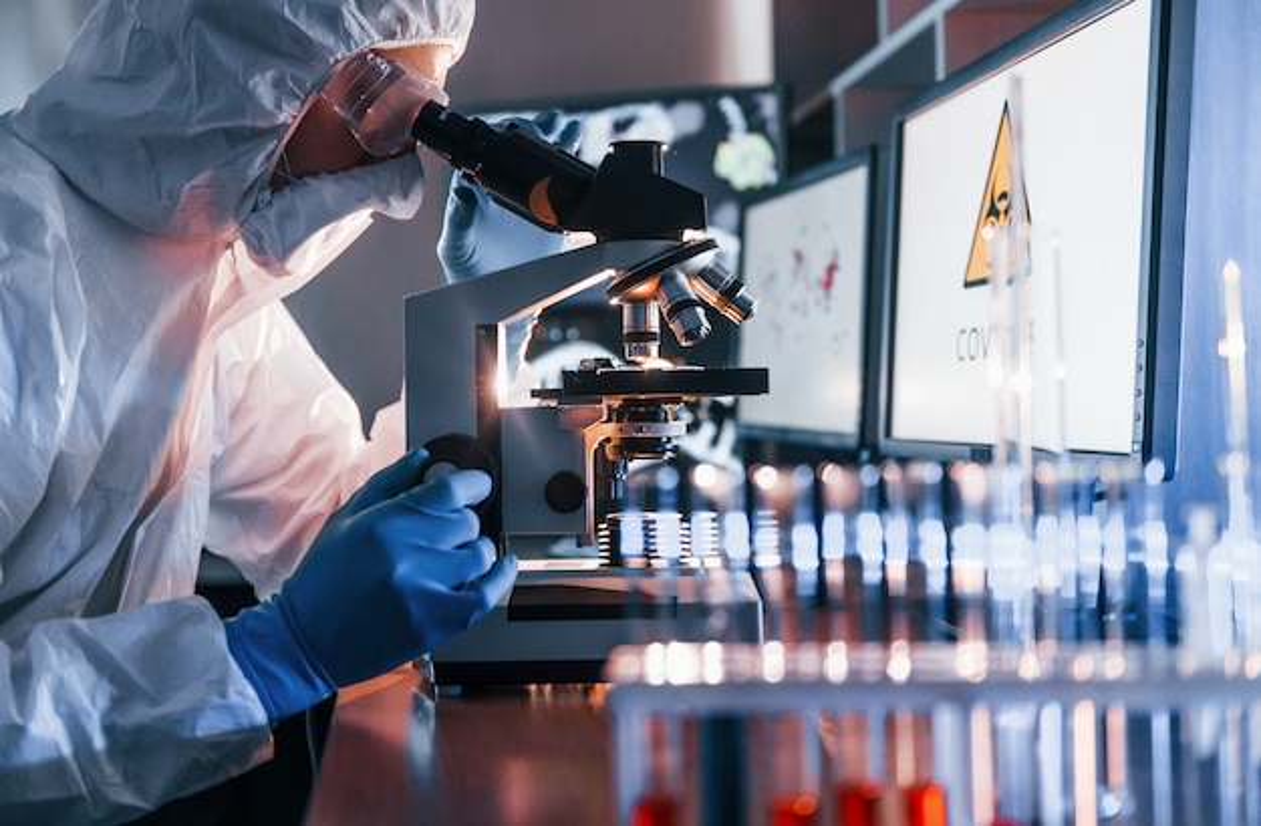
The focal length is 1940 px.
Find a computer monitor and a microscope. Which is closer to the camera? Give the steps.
Computer monitor: at (810, 303), depth ≈ 205.1 cm
Microscope: at (579, 414), depth ≈ 129.8 cm
Depths: 129.8 < 205.1
Answer: microscope
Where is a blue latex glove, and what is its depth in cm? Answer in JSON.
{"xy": [373, 589], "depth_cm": 120.7}
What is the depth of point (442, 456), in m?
1.303
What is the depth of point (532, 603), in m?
1.297
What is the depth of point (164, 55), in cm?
135.2
